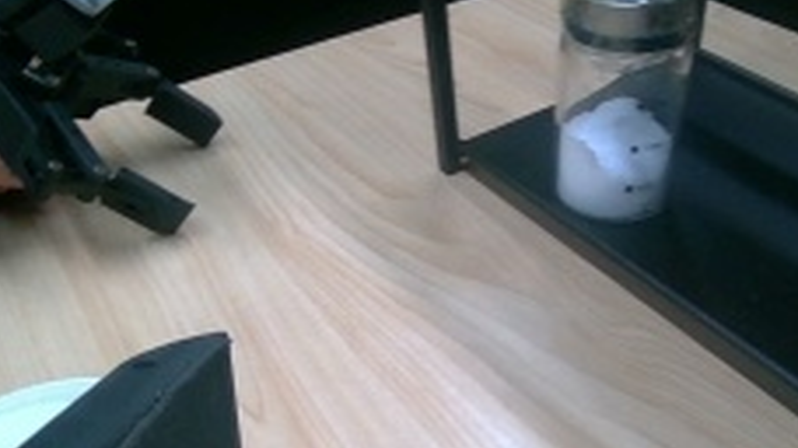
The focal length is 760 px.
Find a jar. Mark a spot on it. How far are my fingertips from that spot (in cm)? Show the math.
Where the fingertips would meet: at (553, 356), depth ≈ 11.2 cm
Jar: at (621, 85), depth ≈ 37.5 cm
Ahead = object depth - fingertip depth = 37.5 - 11.2 = 26.3 cm
Right of the fingertips ≈ 5.4 cm
Down from the fingertips ≈ -11.8 cm
Straight-line distance = √(ahead² + right² + down²) = √(26.3² + 5.4² + (-11.8)²) = 29.3 cm
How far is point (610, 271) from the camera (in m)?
0.397
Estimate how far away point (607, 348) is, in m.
0.367
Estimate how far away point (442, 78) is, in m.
0.437
